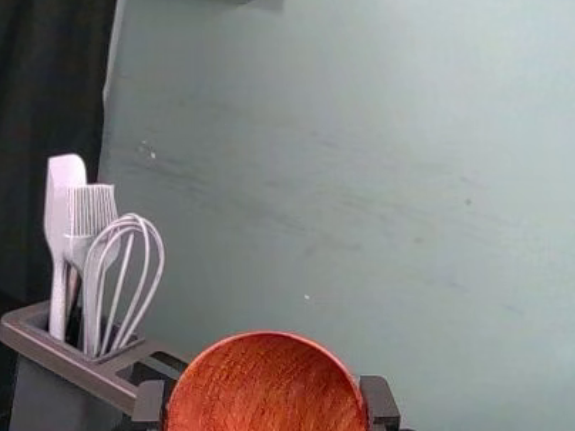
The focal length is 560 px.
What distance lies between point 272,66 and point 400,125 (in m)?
0.21

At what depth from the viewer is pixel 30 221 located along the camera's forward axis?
944 millimetres

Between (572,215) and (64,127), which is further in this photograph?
(64,127)

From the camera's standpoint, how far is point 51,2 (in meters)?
0.84

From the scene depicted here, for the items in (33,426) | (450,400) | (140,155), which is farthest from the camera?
(140,155)

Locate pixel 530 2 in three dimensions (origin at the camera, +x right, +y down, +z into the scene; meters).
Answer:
(0.299, -0.266, 0.719)

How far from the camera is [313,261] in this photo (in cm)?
85.8

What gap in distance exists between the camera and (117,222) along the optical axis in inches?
12.38

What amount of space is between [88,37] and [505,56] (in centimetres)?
63.4

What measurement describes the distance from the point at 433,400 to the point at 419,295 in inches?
5.91

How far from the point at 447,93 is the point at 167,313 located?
57.1 cm

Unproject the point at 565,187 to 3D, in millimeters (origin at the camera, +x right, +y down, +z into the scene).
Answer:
(342, -36, 733)

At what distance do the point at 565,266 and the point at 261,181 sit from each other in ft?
1.40

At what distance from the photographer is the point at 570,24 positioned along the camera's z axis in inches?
27.88

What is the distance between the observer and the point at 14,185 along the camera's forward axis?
90.6 centimetres

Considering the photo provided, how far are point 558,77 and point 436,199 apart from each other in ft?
0.69

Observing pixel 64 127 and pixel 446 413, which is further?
pixel 64 127

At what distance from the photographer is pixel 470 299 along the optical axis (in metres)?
0.79

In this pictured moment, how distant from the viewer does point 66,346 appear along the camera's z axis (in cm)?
31.6

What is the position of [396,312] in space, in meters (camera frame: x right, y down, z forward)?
(0.152, 0.137, 0.824)

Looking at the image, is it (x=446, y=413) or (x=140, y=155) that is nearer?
(x=446, y=413)

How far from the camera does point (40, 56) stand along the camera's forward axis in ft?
2.81

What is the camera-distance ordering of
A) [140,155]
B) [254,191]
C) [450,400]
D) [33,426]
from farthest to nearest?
[140,155], [254,191], [450,400], [33,426]
